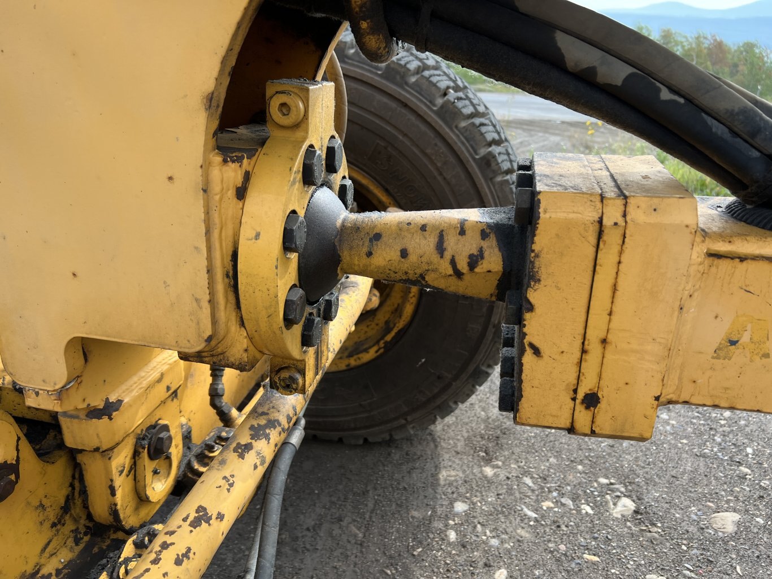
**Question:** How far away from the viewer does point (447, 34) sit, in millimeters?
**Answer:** It's about 2031 millimeters away.

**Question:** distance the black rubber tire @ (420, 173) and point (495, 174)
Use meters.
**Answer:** Roughly 0.245 meters in a straight line.

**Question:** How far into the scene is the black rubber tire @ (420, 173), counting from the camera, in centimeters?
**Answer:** 324.8 centimeters from the camera.

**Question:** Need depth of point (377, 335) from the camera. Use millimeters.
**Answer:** Close to 3392 millimeters.

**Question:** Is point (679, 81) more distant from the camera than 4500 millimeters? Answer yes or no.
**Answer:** no

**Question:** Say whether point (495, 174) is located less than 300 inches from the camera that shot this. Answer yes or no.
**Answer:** yes

